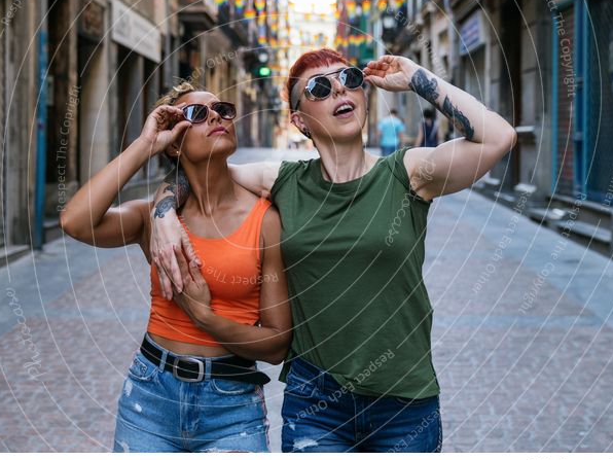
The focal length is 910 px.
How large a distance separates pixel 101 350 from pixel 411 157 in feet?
14.7

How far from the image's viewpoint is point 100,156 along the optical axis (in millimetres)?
16183

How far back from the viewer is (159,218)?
2378 mm

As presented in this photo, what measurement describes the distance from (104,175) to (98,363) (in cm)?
405

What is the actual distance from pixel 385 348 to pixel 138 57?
56.2ft

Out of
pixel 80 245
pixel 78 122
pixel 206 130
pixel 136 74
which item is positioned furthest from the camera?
pixel 136 74

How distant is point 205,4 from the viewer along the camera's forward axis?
78.4ft

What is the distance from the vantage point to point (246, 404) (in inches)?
98.0

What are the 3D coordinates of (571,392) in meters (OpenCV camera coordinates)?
(1.59, 0.98, 5.59)

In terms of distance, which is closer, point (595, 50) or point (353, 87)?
point (353, 87)

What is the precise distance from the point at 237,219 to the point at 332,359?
18.0 inches

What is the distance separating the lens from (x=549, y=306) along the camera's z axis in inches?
323

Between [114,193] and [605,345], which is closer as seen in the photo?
[114,193]

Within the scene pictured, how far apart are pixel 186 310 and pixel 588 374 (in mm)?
4248

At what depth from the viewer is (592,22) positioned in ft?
42.9

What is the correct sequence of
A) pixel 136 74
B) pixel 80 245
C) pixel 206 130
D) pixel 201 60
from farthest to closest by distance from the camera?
pixel 201 60
pixel 136 74
pixel 80 245
pixel 206 130

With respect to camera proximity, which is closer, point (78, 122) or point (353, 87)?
point (353, 87)

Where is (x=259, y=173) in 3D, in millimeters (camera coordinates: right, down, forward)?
(-137, -166, 2665)

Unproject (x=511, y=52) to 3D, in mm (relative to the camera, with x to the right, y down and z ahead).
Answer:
(4094, -3534, 18295)

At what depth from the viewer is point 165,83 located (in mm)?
24703

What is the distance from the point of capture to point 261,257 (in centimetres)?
246

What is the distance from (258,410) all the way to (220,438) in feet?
0.42

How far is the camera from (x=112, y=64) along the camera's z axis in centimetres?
1621
